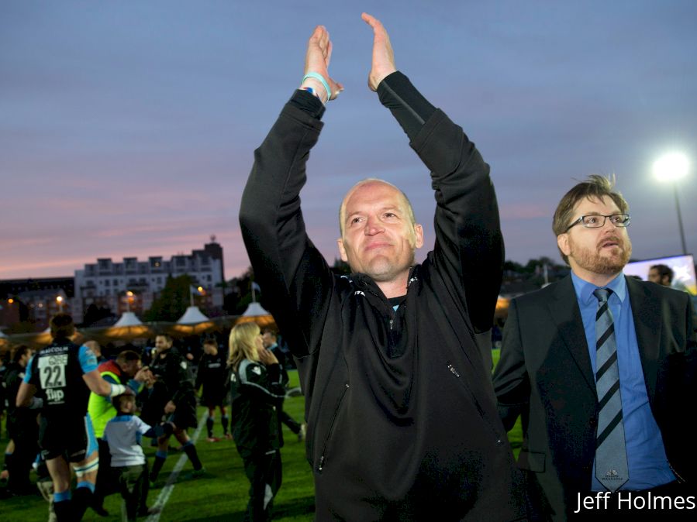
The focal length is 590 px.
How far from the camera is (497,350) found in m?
37.9

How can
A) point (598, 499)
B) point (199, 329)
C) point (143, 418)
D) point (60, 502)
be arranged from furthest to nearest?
point (199, 329), point (143, 418), point (60, 502), point (598, 499)

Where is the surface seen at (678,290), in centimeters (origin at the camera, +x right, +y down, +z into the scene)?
(205, 18, 359)

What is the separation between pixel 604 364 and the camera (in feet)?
10.8

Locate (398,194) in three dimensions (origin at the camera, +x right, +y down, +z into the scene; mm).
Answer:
(201, -267, 2372)

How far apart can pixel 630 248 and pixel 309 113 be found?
2.37 meters

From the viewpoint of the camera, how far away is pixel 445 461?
1.91m

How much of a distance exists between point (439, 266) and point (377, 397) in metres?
0.56

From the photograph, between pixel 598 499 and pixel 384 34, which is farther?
pixel 598 499

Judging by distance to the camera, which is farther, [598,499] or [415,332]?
[598,499]

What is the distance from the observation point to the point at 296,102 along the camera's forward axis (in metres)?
2.14

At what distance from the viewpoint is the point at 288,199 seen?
2115 mm

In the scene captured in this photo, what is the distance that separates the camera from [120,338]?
136 ft

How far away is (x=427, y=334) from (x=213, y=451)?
1293 centimetres

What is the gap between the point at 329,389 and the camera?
2.07 m

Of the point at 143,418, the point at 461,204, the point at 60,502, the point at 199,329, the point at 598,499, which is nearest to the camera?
the point at 461,204

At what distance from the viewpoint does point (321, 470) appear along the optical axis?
6.77 ft

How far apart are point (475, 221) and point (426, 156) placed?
30cm

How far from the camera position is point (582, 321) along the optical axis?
139 inches

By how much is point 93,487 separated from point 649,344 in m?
6.88

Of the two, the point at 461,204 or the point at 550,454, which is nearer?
the point at 461,204

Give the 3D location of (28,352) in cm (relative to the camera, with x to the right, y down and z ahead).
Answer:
(-748, 215, 1426)

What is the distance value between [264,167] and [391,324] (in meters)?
0.73
